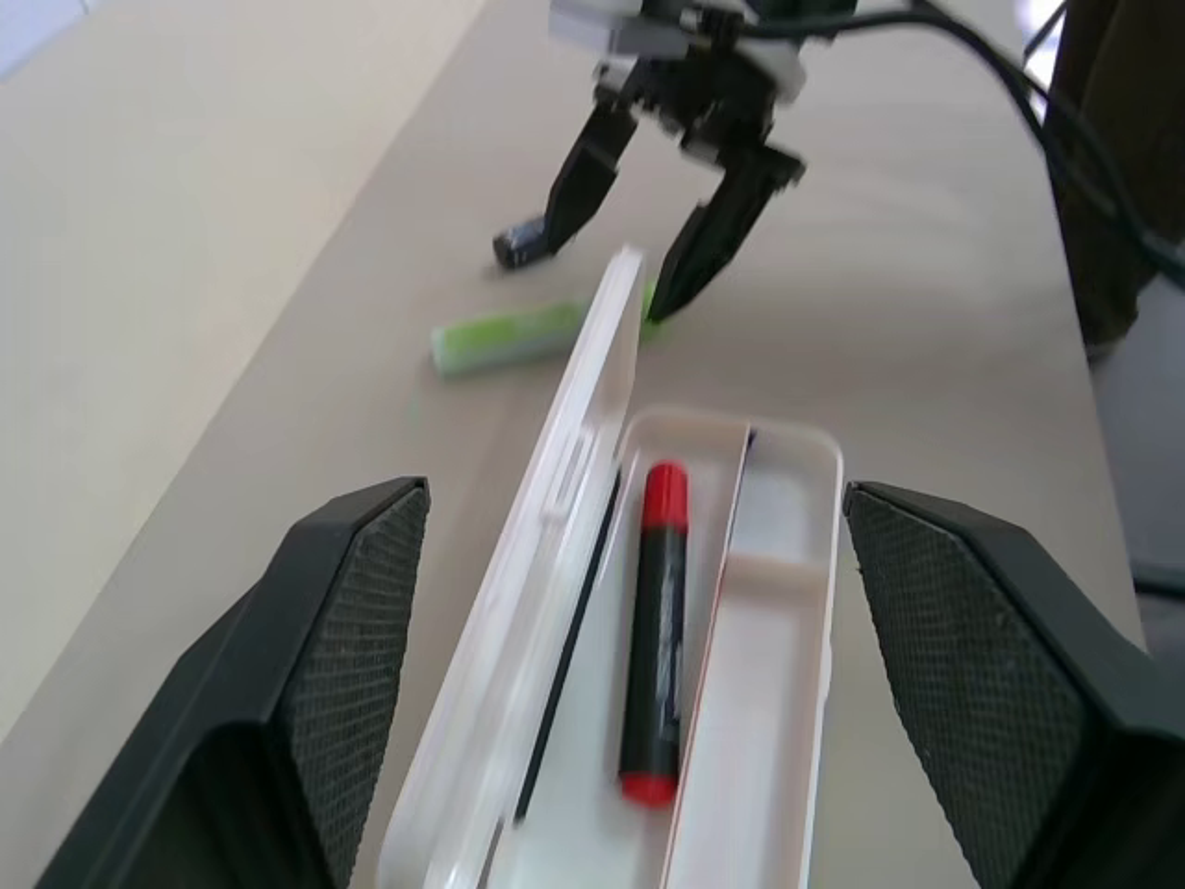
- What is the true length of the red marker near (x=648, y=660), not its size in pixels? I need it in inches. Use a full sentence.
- The overall length of the red marker near (x=648, y=660) works out to 4.7 inches.
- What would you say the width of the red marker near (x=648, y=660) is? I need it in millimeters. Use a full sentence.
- The red marker near (x=648, y=660) is roughly 16 millimeters across.
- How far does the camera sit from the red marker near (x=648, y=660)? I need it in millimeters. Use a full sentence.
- The distance from the camera to the red marker near (x=648, y=660) is 236 millimeters.
